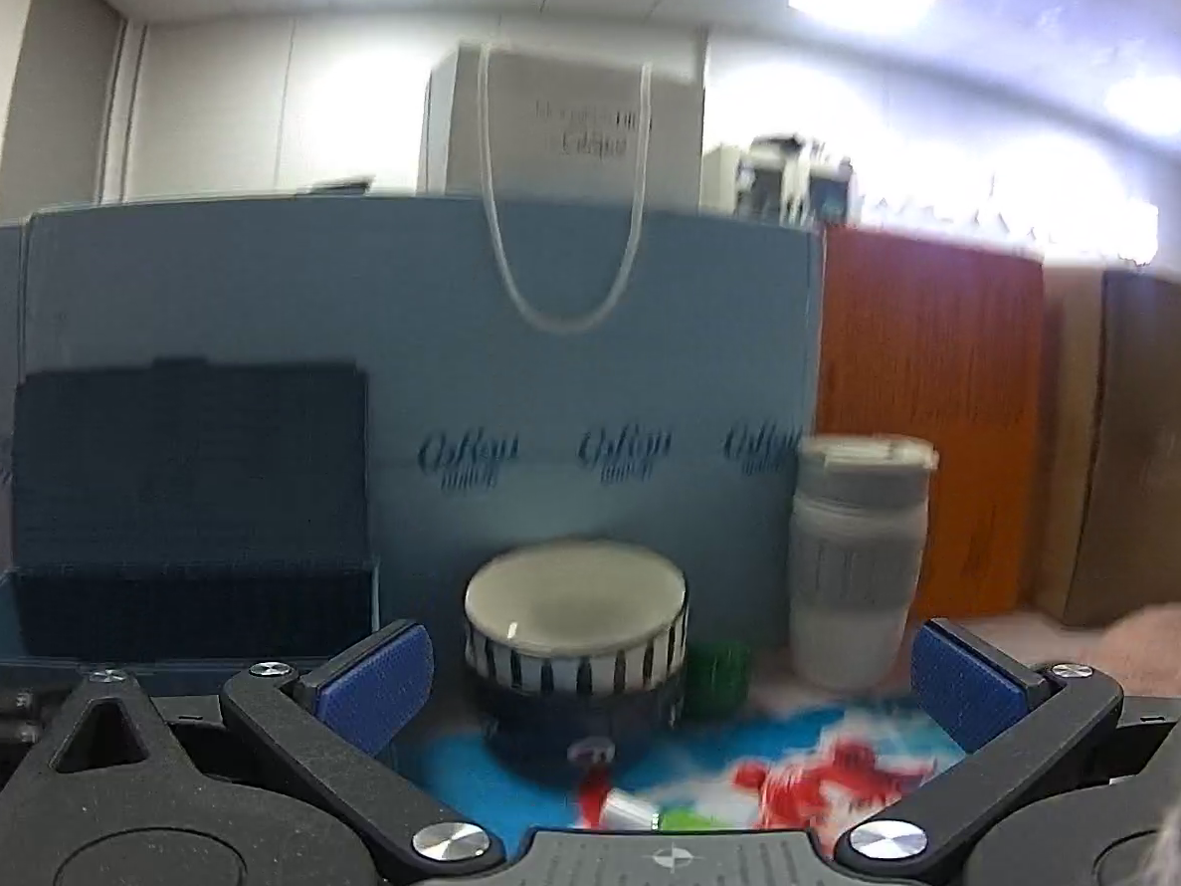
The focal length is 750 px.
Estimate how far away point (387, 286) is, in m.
0.34
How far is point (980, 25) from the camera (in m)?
3.24
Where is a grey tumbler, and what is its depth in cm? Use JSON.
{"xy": [857, 574], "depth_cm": 39.2}
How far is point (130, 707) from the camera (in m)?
0.07
